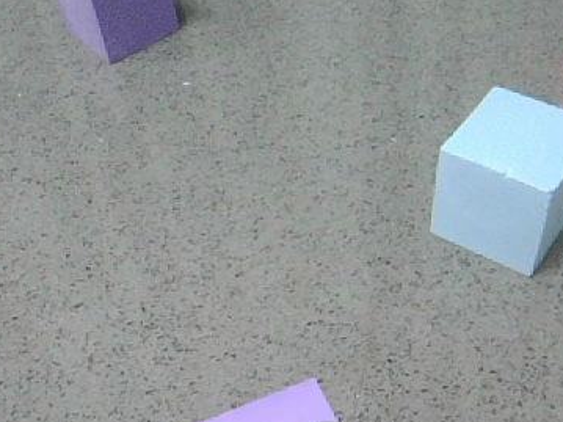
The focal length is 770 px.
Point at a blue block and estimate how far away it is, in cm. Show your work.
Pixel: (516, 162)
Edge pixels: (476, 251), (542, 103)
Size in the image = sqrt((542 - 476)^2 + (251 - 103)^2) = 162 px
Real size: about 8.2 cm
Depth = focal length * real size / size in the image = 770 * 8.2 / 162 = 39.0 cm
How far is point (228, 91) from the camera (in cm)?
51.6
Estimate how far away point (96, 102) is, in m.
0.514
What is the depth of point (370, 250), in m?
0.419
